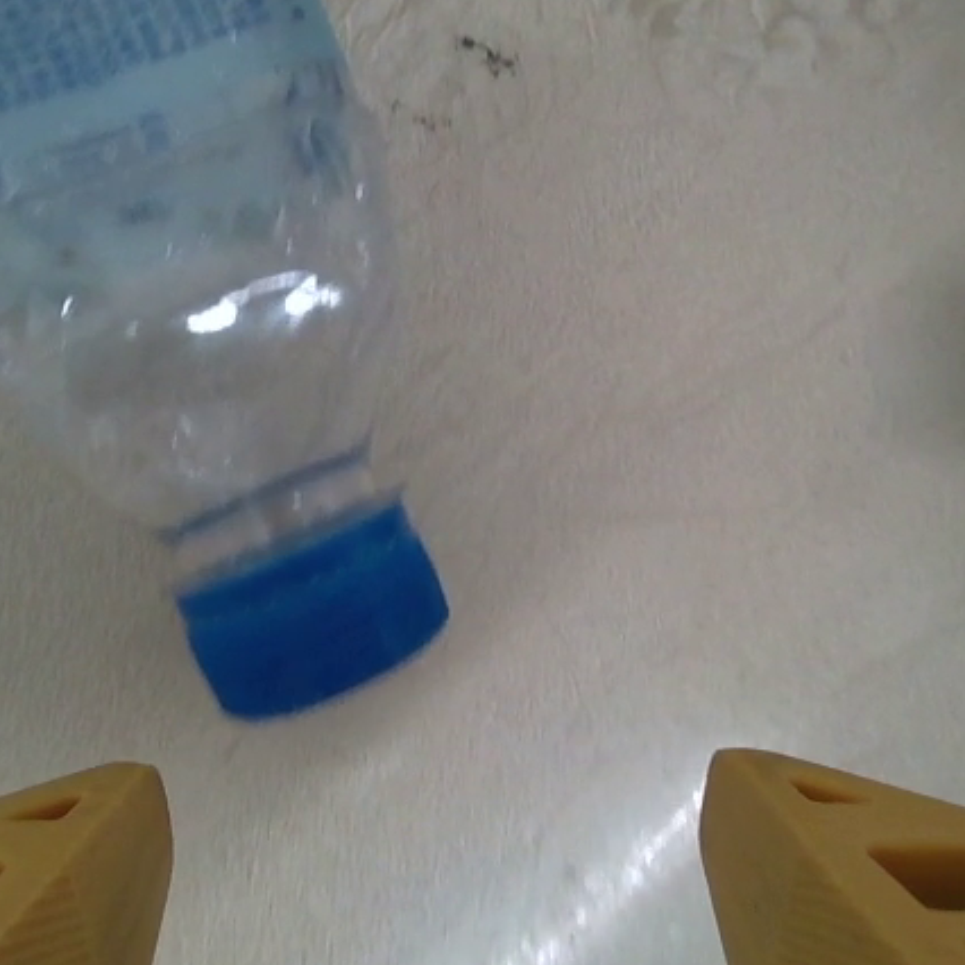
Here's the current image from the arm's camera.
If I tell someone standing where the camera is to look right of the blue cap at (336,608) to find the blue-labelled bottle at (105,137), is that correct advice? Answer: no
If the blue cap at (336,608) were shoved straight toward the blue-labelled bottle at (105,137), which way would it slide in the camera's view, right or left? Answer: left
